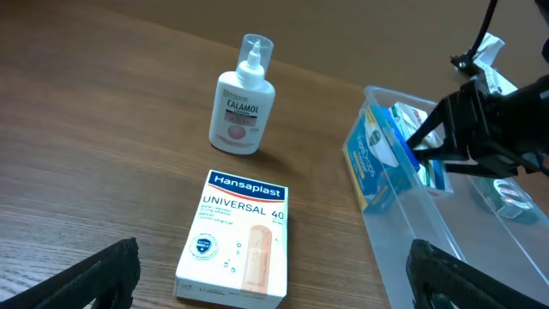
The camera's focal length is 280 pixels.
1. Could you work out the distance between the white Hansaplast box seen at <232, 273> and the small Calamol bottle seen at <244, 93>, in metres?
0.172 m.
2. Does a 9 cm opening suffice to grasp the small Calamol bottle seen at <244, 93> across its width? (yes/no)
Yes.
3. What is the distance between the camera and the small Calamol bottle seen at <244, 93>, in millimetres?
287 mm.
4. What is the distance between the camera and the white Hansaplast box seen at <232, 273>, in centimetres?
20.3 cm.
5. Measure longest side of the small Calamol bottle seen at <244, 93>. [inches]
5.4 in.
